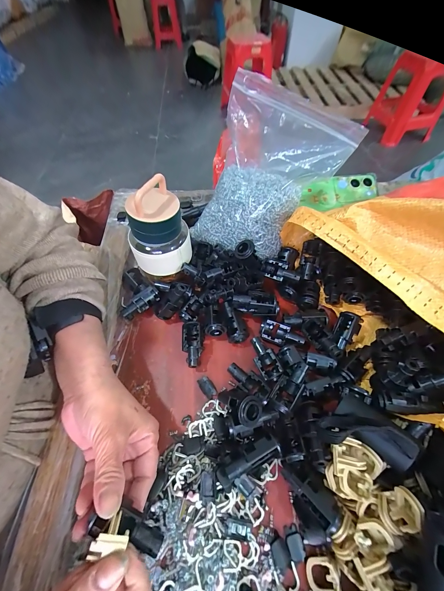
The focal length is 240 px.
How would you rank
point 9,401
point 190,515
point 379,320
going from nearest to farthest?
point 9,401 → point 190,515 → point 379,320

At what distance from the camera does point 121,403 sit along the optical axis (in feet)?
0.68

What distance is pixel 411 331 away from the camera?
0.27 metres

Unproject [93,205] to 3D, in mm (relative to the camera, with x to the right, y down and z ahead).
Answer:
(-375, -263, 696)

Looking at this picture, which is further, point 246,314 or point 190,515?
point 246,314

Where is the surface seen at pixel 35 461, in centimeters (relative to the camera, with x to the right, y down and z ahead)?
(-16.5, 14.7, 21.0)

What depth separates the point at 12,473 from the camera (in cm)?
19.7

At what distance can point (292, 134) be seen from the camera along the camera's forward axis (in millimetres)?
300

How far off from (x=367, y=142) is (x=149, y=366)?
212.6 cm

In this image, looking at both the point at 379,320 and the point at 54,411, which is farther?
the point at 379,320

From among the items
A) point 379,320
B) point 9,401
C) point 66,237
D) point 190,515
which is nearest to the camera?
point 9,401

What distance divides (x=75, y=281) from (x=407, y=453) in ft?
1.09

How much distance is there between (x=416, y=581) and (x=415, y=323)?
0.681ft

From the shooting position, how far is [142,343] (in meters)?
0.30

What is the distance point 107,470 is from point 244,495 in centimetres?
12.6

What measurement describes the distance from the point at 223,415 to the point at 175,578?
12.4 cm

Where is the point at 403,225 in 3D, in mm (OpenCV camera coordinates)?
(176, -68, 232)

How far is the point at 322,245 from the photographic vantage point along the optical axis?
319 millimetres

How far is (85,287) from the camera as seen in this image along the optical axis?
253 millimetres

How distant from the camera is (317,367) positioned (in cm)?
26.5

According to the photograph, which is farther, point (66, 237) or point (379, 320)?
point (379, 320)

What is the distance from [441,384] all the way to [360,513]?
145 mm

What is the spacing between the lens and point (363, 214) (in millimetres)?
241
